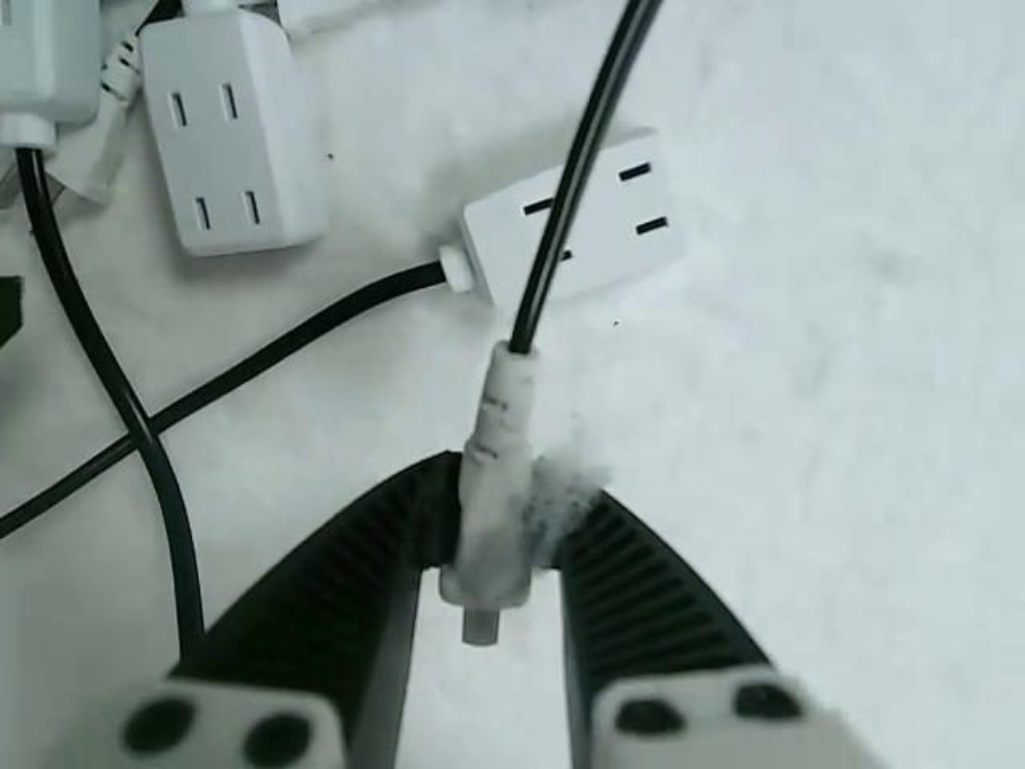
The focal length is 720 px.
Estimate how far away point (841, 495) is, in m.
0.185
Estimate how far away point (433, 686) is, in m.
0.196
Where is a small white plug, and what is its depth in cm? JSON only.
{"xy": [84, 167], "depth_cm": 17.2}
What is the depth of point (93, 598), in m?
0.194
